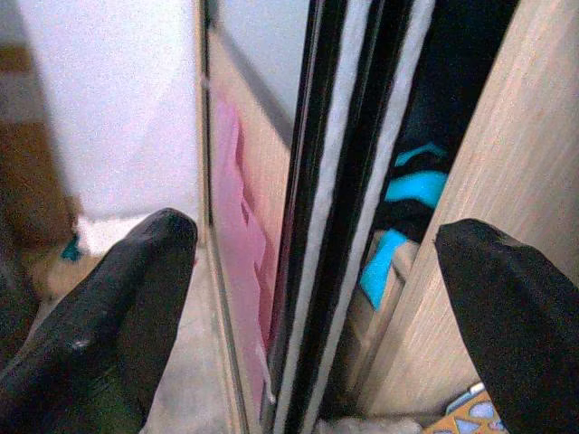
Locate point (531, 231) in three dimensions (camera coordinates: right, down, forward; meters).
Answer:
(0.236, 0.016, 0.358)

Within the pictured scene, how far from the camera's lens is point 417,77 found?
209 mm

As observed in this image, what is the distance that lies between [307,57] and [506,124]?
0.562ft

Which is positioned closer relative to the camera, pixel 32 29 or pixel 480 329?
pixel 480 329

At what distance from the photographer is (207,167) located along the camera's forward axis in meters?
1.116

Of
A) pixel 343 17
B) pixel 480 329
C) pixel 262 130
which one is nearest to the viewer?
pixel 480 329

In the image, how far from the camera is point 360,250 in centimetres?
28.6

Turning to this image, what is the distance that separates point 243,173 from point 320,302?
28.1cm

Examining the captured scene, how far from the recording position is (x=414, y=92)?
8.48 inches

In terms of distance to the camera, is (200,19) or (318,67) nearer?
(318,67)

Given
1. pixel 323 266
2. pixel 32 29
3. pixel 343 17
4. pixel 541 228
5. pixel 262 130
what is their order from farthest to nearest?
pixel 32 29 → pixel 262 130 → pixel 541 228 → pixel 323 266 → pixel 343 17

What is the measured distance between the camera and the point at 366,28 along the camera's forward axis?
195 mm

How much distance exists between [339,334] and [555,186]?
236mm

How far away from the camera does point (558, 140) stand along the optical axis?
301mm

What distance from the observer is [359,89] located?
0.215 m

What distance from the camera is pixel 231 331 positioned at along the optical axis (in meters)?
0.869

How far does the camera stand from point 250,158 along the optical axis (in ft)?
1.650

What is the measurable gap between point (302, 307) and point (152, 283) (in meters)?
0.267

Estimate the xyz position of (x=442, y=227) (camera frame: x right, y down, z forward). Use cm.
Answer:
(4.1, 0.4, 9.9)

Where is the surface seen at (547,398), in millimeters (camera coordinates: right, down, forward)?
(44, 31, 63)

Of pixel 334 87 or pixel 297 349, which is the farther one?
pixel 297 349

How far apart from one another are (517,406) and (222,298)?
93.5cm

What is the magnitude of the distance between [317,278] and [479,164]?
16.1cm
